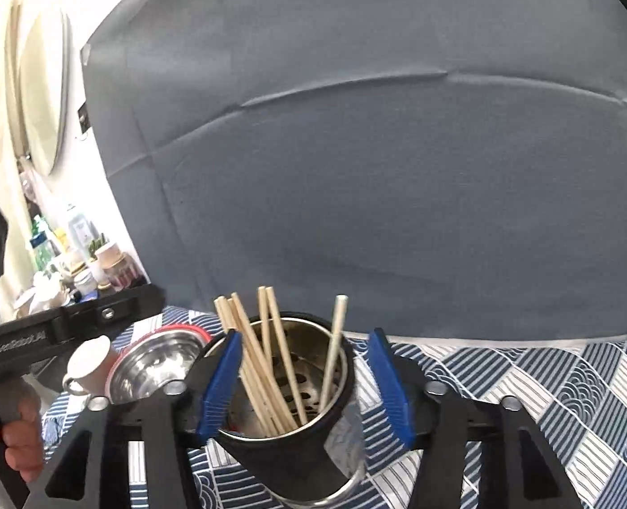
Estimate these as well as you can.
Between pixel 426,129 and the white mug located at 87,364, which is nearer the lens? Pixel 426,129.
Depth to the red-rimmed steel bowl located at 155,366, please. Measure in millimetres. 345mm.
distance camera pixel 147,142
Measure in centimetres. 34.2cm.
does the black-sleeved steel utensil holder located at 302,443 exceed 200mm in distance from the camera No.
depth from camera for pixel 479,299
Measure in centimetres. 28.0cm.
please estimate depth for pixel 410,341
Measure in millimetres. 345mm.
